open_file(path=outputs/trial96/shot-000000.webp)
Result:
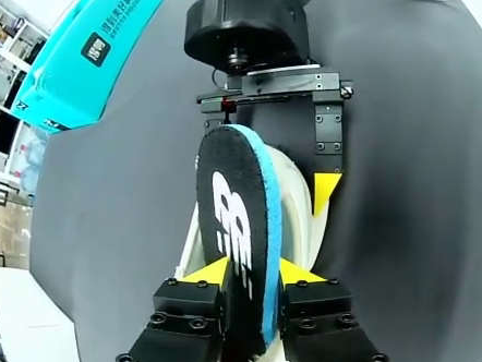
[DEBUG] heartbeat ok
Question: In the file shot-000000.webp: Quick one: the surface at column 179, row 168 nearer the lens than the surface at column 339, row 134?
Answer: No.

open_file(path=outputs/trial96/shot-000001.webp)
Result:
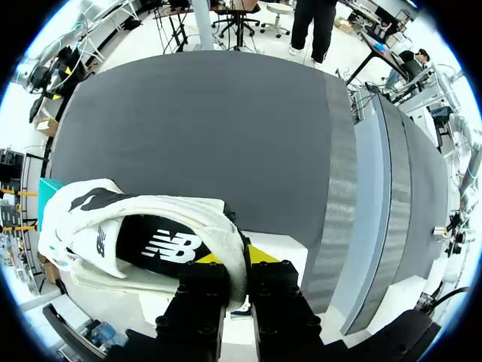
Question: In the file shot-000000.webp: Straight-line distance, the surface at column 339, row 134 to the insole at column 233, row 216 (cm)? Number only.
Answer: 9.8

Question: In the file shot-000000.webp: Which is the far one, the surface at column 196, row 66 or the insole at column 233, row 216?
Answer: surface at column 196, row 66

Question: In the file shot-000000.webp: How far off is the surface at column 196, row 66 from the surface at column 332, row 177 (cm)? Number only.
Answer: 25.5

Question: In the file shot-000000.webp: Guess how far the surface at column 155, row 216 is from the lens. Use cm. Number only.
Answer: 26.2

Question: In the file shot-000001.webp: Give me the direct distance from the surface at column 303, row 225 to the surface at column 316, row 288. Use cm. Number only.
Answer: 25.1

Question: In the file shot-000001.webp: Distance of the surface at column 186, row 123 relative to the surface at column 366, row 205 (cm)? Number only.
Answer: 76.1

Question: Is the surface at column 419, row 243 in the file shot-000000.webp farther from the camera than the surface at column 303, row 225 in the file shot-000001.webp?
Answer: No.

